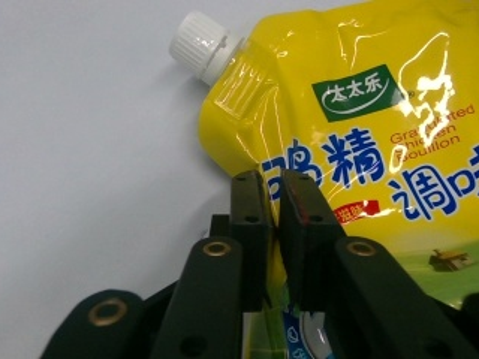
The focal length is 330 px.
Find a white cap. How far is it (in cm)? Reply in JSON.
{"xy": [204, 47], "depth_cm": 11.8}
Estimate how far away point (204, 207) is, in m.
0.115
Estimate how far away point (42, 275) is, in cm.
10.5
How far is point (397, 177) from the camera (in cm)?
11.4
